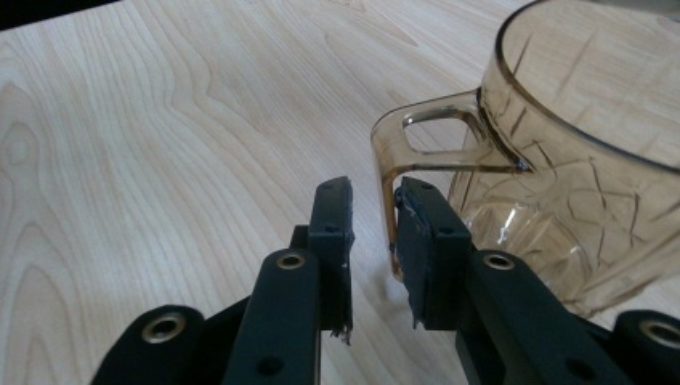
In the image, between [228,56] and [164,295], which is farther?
[228,56]

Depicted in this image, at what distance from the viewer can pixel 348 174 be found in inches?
7.72

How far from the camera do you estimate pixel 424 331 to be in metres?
0.143

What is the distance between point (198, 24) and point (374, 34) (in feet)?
0.516

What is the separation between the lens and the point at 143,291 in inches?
6.21

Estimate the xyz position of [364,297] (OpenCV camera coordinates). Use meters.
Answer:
(0.011, 0.046, 0.152)

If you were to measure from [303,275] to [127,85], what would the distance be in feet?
0.844

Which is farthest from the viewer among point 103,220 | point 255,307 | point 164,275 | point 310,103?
point 310,103

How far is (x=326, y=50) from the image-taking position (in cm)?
27.7

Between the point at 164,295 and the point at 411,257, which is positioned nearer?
the point at 411,257

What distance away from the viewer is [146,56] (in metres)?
0.279

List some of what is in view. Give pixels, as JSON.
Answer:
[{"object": "mug", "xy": [579, 183]}]

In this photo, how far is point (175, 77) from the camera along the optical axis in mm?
261

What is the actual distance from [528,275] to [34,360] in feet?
0.604

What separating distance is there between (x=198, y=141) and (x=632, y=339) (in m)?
0.218

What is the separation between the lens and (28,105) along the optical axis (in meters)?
0.245

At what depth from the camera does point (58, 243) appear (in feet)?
0.572

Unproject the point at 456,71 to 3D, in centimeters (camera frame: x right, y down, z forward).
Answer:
(8.5, -8.8, 25.4)
